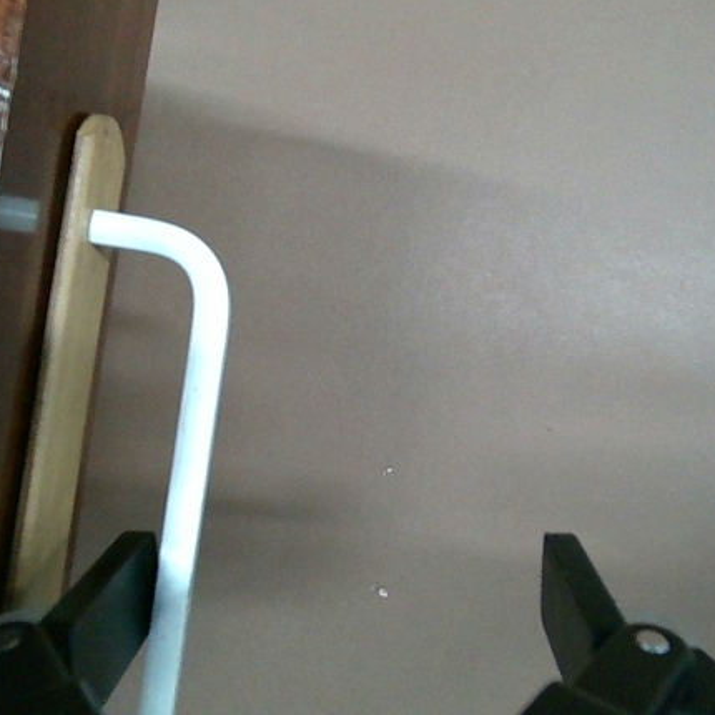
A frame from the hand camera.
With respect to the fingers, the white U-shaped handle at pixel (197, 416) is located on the left.
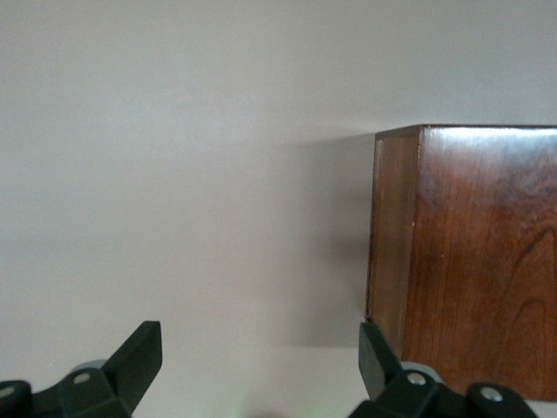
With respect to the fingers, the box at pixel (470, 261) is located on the right.
